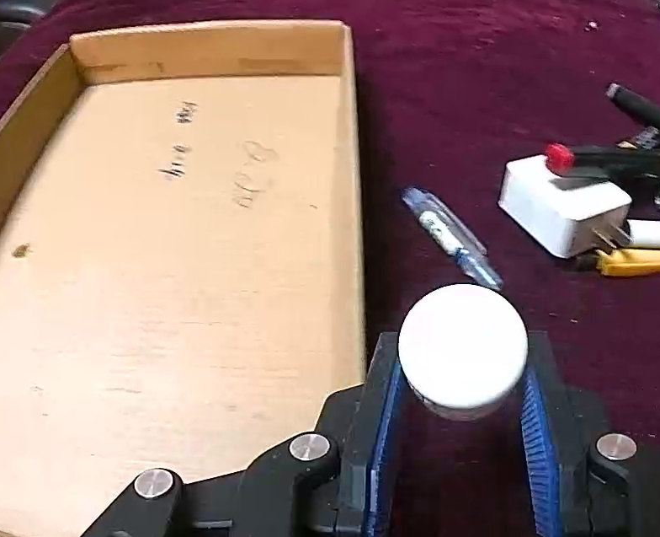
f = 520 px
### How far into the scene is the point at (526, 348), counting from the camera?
10.1 cm

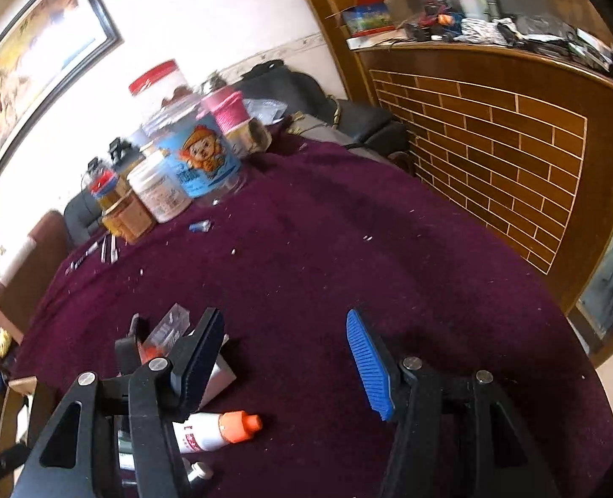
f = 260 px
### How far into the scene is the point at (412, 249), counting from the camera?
18.3 cm

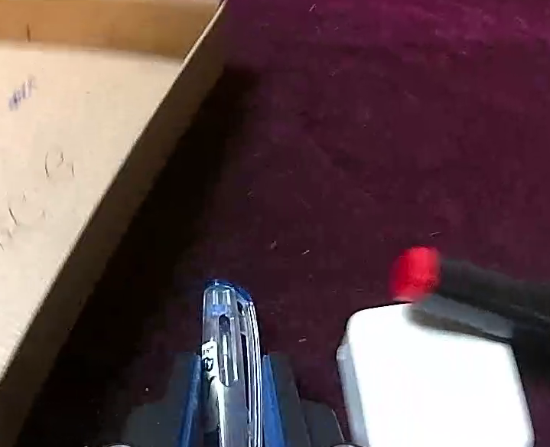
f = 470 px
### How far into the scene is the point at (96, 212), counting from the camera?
12.6 cm

